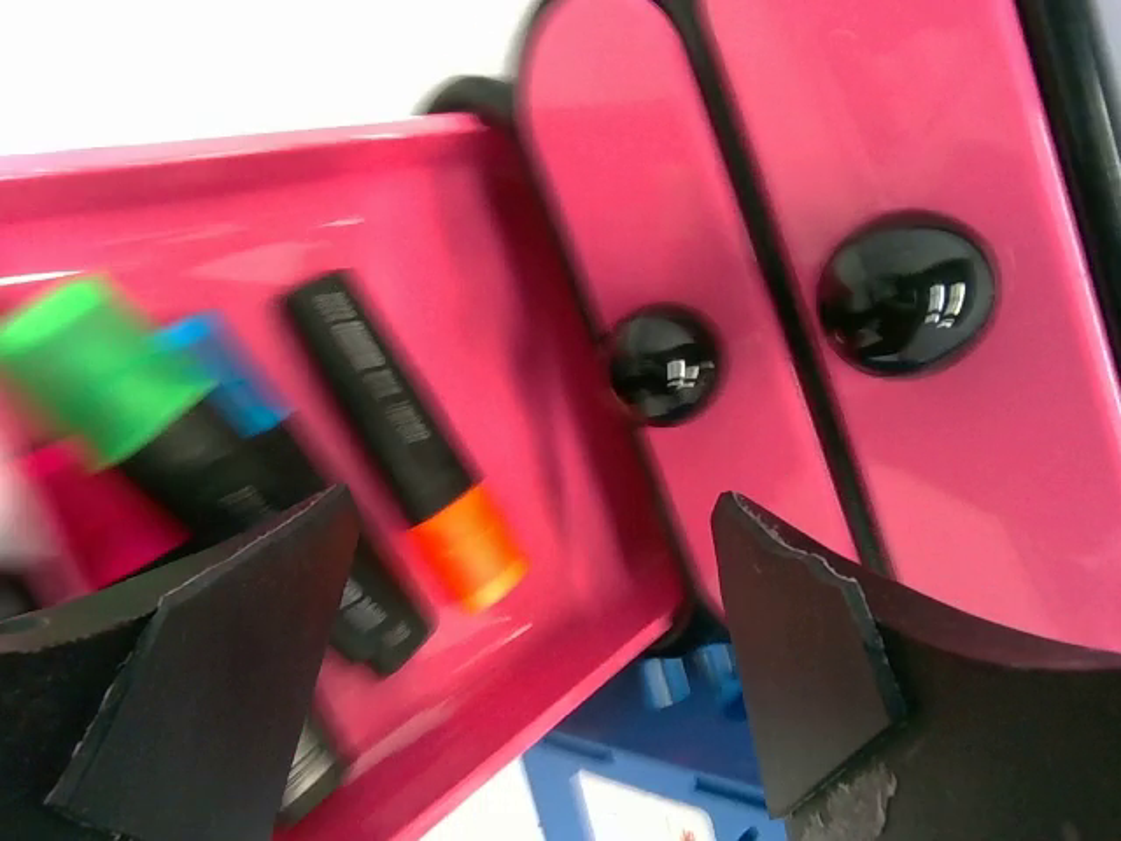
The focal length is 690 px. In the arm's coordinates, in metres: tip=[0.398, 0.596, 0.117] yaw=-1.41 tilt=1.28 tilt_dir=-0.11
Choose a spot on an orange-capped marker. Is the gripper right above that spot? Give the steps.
Orange-capped marker: at (414, 463)
Spot straight below the gripper: (388, 535)
Error right in the picture ≈ 0.000 m
Error up in the picture ≈ 0.019 m
Picture right, in the arm's axes = (cos(yaw), sin(yaw)) = (cos(-1.41), sin(-1.41)) = (0.160, -0.987)
Picture up, in the arm's axes = (-sin(yaw), cos(yaw)) = (0.987, 0.160)
Move = error right × picture right + error up × picture up = 0.000 × (0.160, -0.987) + 0.019 × (0.987, 0.160) = (0.019, 0.003) m
Goal = tip + move = (0.398, 0.596) + (0.019, 0.003) = (0.417, 0.599) m
Length of the move = √(0.019² + 0.003²) = 0.019 m
Lined up (within 0.02 m)? 0.019 < 0.02, so yes
